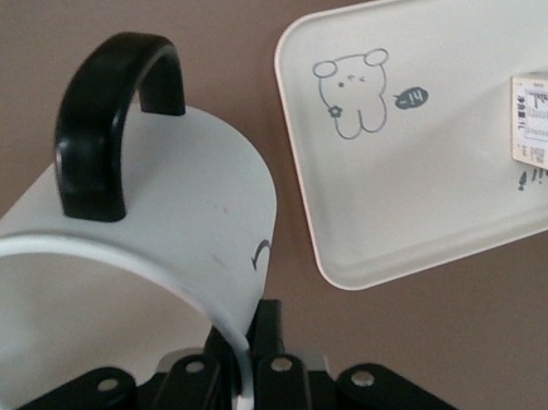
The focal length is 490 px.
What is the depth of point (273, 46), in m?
0.35
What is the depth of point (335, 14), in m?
0.36
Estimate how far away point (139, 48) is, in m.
0.12
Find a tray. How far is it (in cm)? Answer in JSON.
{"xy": [394, 86], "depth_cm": 37.8}
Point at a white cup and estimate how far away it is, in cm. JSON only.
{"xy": [59, 295], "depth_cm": 17.1}
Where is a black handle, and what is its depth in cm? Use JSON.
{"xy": [133, 61], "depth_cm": 11.5}
